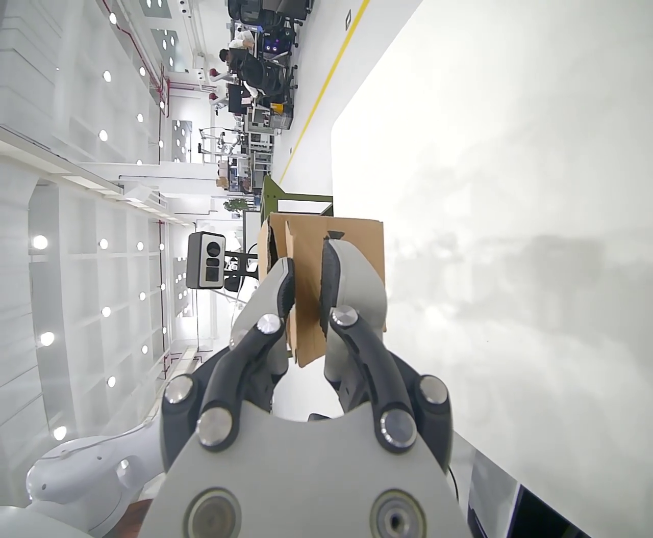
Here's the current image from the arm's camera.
distance camera pixel (114, 211)
A. 4.79 metres B. 2.23 metres
A
distance camera pixel (519, 223)
A. 0.48 metres B. 0.22 metres
B
distance camera pixel (140, 336)
A. 10.57 metres B. 5.38 metres
B
